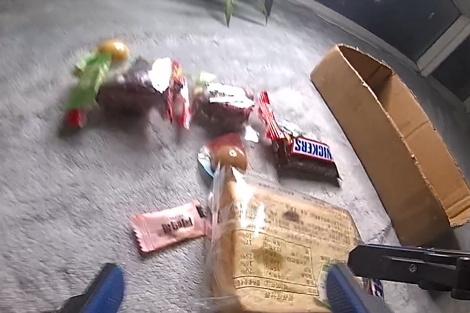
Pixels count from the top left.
A gripper closing on the small pink packet needs an opening of about 2 cm.
Looking at the box and the small pink packet, what sits nearer the lens is the small pink packet.
